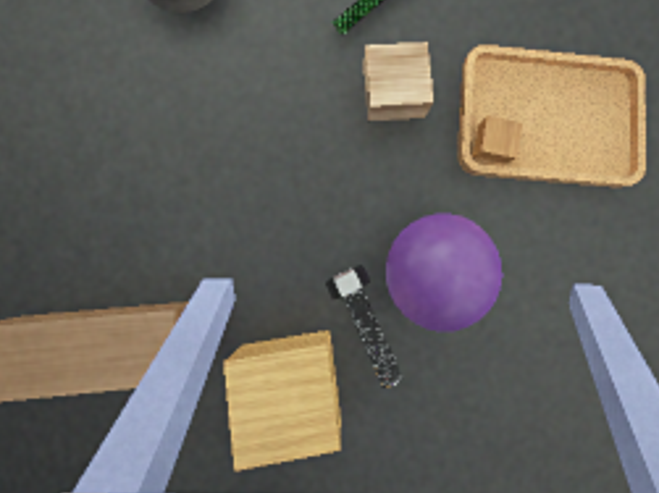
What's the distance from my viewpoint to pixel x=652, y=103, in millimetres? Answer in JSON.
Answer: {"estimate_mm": 291}
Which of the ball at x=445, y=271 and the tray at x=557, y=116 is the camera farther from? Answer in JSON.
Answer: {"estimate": "tray"}
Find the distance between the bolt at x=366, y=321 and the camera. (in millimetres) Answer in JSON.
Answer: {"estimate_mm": 283}
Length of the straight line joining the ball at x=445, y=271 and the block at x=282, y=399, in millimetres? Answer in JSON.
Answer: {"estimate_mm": 90}
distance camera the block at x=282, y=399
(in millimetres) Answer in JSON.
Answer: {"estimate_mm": 253}
